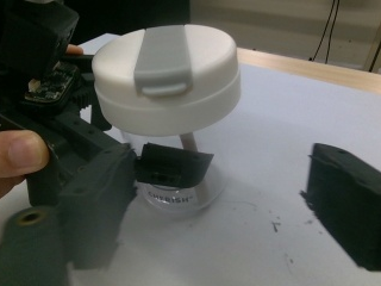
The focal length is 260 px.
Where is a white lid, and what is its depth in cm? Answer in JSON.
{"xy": [165, 77], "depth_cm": 11.2}
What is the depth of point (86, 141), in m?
0.125
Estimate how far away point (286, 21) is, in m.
1.313
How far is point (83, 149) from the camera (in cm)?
12.7
